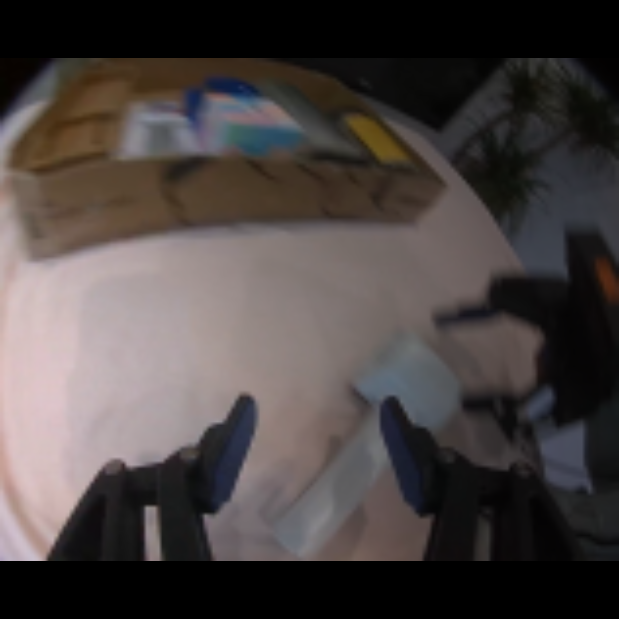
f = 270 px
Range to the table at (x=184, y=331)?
about 171 millimetres
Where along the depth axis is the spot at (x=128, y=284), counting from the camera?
about 168 millimetres
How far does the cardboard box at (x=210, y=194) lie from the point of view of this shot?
about 178 millimetres
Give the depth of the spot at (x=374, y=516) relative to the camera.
about 154 millimetres
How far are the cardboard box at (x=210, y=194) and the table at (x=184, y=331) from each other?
about 99 millimetres
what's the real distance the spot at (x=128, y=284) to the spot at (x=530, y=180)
about 1503 millimetres
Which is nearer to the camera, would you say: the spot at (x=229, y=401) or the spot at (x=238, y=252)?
the spot at (x=229, y=401)
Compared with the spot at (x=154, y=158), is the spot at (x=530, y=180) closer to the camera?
no
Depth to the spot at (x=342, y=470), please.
about 158 millimetres
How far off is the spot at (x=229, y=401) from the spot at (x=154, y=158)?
about 160 millimetres
